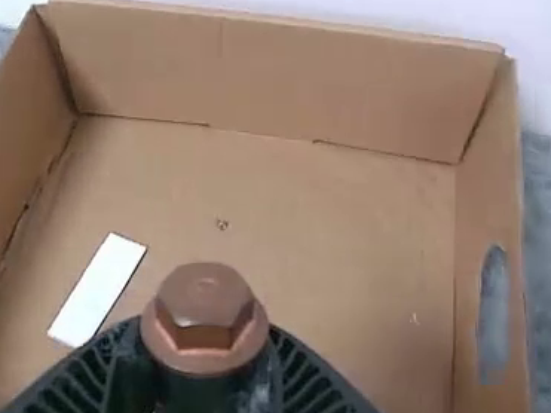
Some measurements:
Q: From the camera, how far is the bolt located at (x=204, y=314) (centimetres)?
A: 11.2
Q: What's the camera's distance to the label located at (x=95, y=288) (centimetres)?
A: 27.4
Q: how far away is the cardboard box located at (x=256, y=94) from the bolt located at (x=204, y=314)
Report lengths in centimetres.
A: 20.4
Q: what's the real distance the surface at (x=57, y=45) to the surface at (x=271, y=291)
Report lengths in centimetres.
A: 15.0
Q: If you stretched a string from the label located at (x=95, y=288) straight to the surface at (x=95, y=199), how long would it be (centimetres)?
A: 4.6
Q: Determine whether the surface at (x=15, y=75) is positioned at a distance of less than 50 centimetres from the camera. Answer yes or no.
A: Yes.
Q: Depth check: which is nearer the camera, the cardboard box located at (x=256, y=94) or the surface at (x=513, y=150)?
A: surface at (x=513, y=150)
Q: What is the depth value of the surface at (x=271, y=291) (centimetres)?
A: 27.8
